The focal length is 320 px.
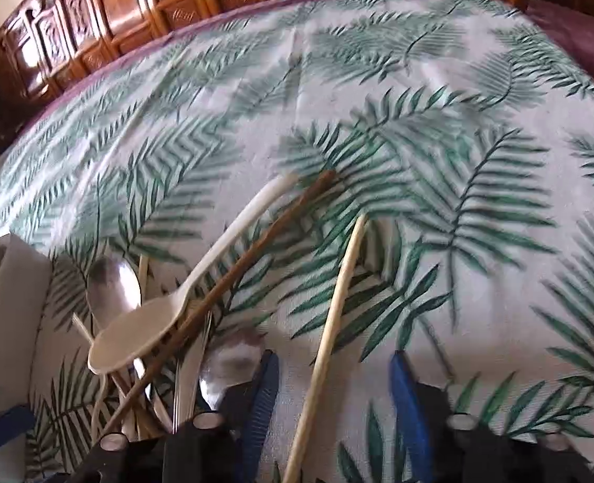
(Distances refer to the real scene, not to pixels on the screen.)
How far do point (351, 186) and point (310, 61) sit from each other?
17.5 centimetres

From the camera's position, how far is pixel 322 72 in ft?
0.855

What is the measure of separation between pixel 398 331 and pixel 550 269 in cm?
8.6

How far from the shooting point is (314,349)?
13.7 centimetres

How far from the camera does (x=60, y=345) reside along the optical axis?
0.182 metres

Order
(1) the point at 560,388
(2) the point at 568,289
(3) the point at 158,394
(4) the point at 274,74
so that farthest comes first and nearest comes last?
(4) the point at 274,74 → (3) the point at 158,394 → (2) the point at 568,289 → (1) the point at 560,388

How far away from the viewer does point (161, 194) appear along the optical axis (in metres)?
0.225

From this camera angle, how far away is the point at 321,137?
0.687 ft

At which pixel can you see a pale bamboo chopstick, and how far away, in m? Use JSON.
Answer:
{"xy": [319, 382], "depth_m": 0.128}

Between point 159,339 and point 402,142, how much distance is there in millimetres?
180

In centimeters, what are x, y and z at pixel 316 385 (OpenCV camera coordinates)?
(0.8, 6.1, 12.8)

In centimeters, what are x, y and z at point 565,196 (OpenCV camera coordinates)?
(15.6, -3.3, 14.1)

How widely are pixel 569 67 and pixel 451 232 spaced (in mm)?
283

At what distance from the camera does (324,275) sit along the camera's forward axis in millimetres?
155

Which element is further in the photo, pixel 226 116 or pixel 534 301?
pixel 226 116

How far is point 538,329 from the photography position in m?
0.112

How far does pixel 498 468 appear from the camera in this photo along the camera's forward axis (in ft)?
0.155

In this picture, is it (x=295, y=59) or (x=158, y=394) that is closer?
(x=158, y=394)
